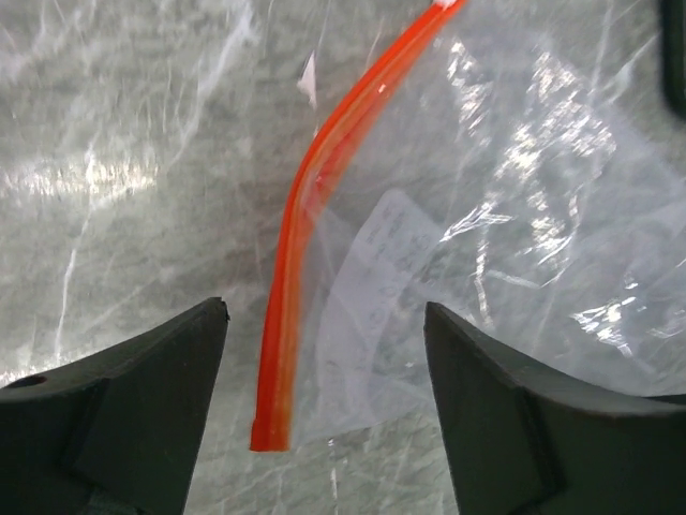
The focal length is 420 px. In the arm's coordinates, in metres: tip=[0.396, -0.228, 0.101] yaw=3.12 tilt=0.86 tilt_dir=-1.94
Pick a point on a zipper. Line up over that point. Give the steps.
Zipper: at (332, 150)
Spot straight below the gripper: (276, 281)
Offset right in the picture ~ 0.031 m
Offset up in the picture ~ 0.070 m
Picture right, in the arm's axes = (cos(yaw), sin(yaw)) = (cos(3.12), sin(3.12)) = (-1.000, 0.022)
Picture up, in the arm's axes = (-sin(yaw), cos(yaw)) = (-0.022, -1.000)
Move = offset right * picture right + offset up * picture up = 0.031 * (-1.000, 0.022) + 0.070 * (-0.022, -1.000) = (-0.033, -0.069) m
Goal = tip + move = (0.396, -0.228) + (-0.033, -0.069) = (0.363, -0.297) m
Distance to move = sqrt((-0.033)**2 + (-0.069)**2) = 0.076 m
Lined up already (within 0.02 m)? 0.076 >= 0.02, so no
